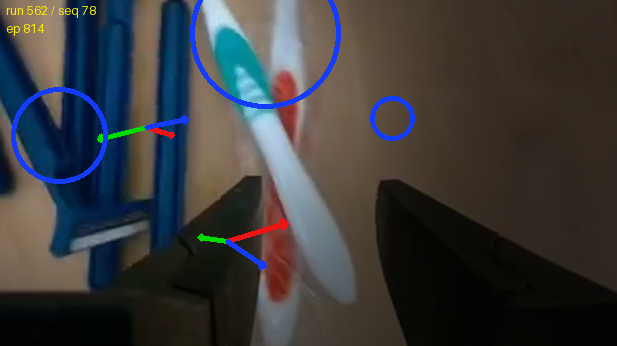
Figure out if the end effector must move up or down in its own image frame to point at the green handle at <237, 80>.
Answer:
up
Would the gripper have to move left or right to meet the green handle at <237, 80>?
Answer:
left
